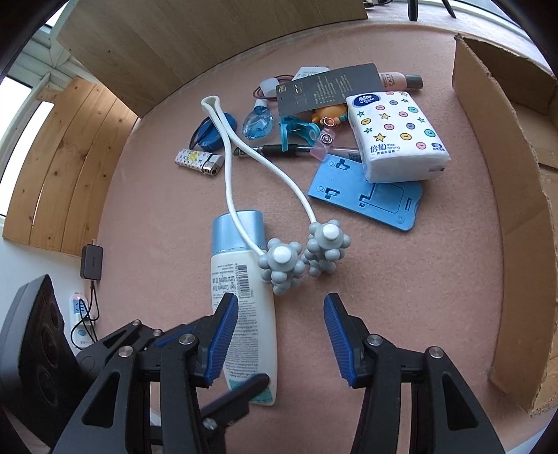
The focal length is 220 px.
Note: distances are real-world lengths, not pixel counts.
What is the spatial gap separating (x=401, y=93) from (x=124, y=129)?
1.954ft

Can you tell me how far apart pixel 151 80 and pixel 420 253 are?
1.783 feet

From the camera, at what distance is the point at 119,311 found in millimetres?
251

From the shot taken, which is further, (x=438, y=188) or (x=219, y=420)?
(x=438, y=188)

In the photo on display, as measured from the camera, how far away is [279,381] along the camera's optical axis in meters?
0.137

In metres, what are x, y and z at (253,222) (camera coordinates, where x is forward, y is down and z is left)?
(0.144, -0.013, 0.018)

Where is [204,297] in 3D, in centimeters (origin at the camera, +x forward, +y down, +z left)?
(18.1, 5.0, 6.8)

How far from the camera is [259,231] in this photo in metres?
0.144

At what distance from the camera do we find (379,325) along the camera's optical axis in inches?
4.68

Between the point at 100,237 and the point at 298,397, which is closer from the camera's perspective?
the point at 298,397

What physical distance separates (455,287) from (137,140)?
550 millimetres

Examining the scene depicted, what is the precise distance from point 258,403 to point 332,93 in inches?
9.91

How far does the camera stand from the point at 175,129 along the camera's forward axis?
279 millimetres

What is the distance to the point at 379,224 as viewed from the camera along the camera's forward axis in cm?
13.2

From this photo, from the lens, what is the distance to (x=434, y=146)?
0.305ft

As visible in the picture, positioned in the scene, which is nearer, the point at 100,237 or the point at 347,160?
the point at 347,160

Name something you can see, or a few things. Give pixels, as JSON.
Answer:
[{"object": "cardboard box", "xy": [516, 217]}]

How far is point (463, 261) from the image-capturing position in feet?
0.335
